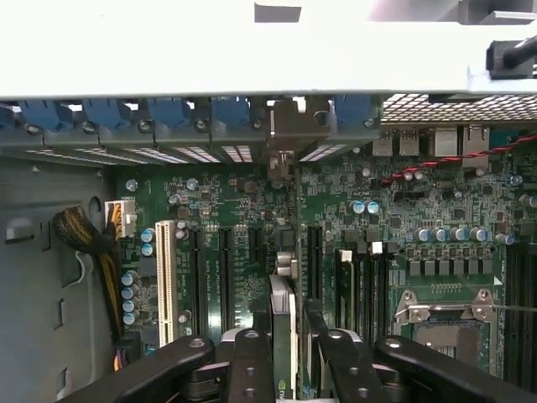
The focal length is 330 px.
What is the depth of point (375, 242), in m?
0.226
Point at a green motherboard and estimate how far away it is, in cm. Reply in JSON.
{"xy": [403, 210], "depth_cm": 23.4}
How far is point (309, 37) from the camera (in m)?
0.079
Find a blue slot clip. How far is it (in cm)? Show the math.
Position in the image: (171, 113)
Edge pixels: (149, 112), (190, 112)
Size in the image = 190 − 149 = 41 px
True size ≈ 1.3 cm
Depth = focal length × true size ÷ size in the image = 330 × 1.3 ÷ 41 = 10.5 cm
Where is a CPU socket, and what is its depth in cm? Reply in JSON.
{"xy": [445, 316], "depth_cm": 23.6}
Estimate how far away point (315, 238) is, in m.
0.224
